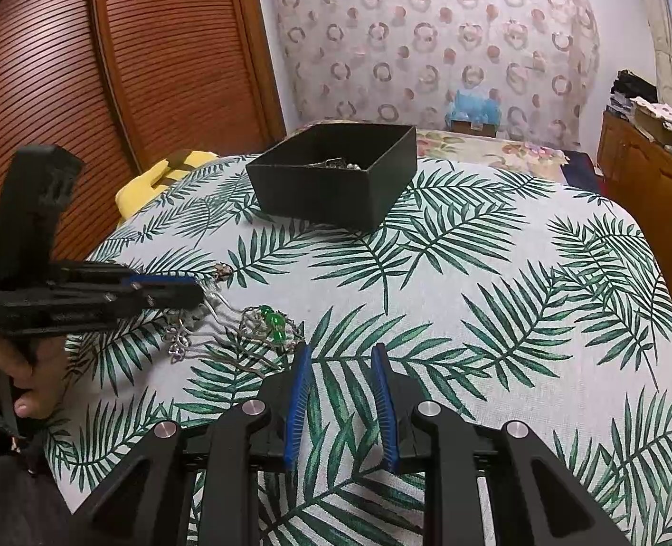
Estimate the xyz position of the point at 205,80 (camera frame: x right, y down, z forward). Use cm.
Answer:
(-53.2, -78.9, 91.8)

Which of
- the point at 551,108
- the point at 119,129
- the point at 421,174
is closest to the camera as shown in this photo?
the point at 421,174

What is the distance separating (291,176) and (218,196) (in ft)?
0.552

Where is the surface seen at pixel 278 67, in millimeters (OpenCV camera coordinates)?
(-465, -1634, 1875)

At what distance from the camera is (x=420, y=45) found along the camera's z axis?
1.469m

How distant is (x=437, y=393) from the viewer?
0.443 feet

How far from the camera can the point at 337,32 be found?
1576 mm

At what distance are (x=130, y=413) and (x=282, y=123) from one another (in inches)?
96.73

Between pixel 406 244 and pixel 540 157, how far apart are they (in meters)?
1.213

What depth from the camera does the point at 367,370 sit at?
15.2 centimetres

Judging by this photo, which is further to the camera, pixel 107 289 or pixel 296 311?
pixel 296 311

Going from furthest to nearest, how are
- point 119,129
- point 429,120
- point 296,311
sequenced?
1. point 429,120
2. point 119,129
3. point 296,311

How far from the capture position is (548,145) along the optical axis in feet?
4.862

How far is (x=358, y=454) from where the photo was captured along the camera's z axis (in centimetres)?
12.0

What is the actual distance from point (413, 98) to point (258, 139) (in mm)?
1181

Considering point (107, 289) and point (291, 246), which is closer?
point (107, 289)

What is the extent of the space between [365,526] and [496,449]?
7.6 centimetres

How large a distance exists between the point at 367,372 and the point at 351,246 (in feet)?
0.361

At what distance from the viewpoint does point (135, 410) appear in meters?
0.147

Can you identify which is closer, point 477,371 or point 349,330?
point 477,371

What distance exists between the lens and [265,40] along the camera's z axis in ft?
5.420

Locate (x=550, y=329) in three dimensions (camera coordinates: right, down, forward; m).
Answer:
(0.133, 0.034, 0.144)

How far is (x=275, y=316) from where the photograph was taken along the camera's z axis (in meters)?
0.189
